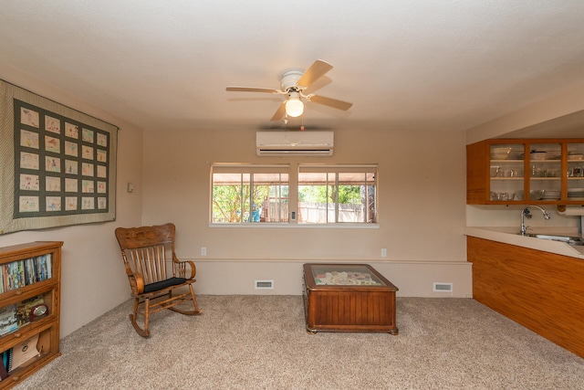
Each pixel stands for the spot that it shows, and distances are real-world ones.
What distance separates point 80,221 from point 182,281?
3.78 feet

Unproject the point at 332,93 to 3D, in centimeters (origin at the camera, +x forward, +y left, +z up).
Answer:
(226, -37, 92)

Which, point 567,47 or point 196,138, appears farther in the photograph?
point 196,138

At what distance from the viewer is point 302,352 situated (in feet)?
6.90

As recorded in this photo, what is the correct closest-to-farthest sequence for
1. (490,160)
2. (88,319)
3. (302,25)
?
(302,25), (88,319), (490,160)

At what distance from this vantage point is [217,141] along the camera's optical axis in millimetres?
3498

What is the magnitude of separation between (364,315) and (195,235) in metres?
2.40

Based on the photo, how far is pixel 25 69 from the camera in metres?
1.89

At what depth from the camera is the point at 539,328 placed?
2.42 metres

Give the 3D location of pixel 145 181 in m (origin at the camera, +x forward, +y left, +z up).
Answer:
(3.51, 2.07, 0.19)

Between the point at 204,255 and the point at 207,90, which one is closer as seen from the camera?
the point at 207,90

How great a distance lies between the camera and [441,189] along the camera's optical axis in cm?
345

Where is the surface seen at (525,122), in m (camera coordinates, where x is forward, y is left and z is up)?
(2.56, -2.40, 0.74)

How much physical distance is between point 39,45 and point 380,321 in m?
3.40

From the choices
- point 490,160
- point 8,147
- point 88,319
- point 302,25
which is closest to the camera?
point 302,25

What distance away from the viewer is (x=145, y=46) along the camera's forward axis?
1587 millimetres

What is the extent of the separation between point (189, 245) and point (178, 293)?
26.0 inches

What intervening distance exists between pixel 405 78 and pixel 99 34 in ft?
6.94

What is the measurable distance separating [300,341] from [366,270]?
3.88ft

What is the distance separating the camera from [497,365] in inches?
76.5

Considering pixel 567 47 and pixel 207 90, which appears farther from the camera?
pixel 207 90

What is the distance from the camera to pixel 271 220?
3605mm

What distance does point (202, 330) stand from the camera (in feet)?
8.03
